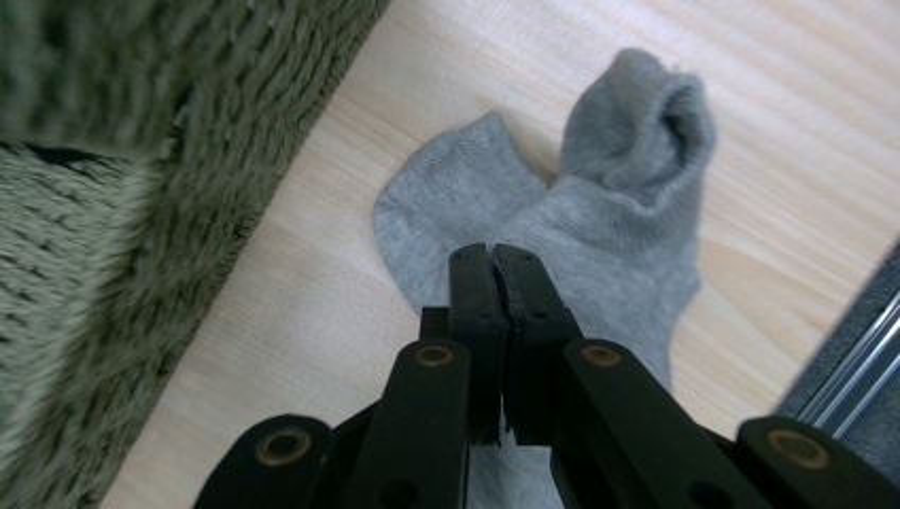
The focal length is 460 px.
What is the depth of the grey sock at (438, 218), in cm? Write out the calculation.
Actual size: about 5.7 cm
Endpoints: (392, 272), (509, 137)
Size in pixels = sqrt((509 - 392)^2 + (272 - 137)^2) = 179 px
Distance from the camera = focal length * actual size / size in pixels = 460 * 5.7 / 179 = 14.6 cm
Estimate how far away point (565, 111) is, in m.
0.152
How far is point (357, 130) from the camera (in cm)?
15.4
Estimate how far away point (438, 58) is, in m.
0.150
